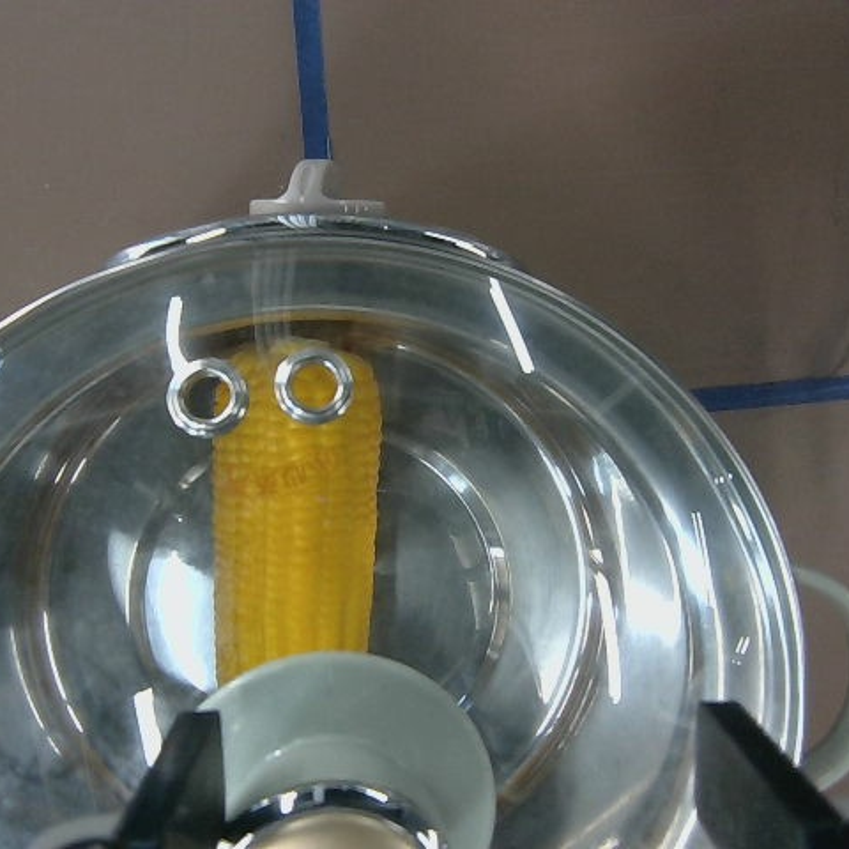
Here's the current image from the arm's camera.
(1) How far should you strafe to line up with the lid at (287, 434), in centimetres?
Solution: left 4.3cm
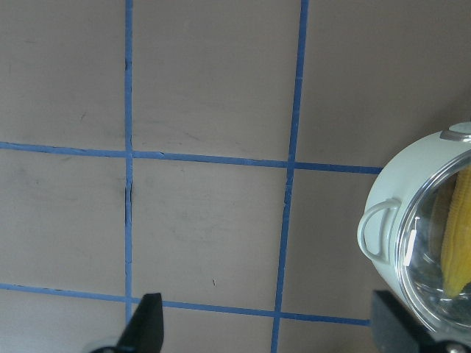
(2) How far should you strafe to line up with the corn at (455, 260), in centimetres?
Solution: right 25.9cm
